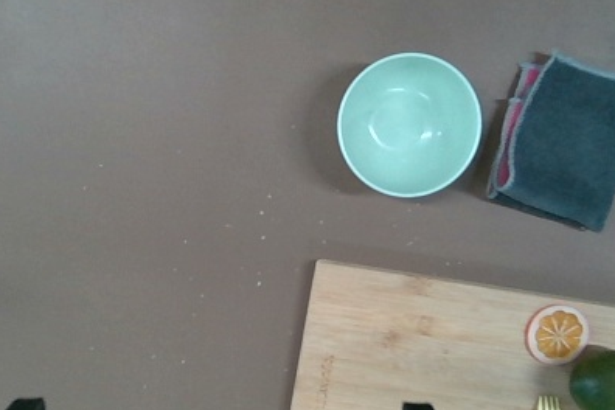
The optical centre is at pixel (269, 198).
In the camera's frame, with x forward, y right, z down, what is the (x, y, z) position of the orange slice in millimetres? (555, 267, 127)
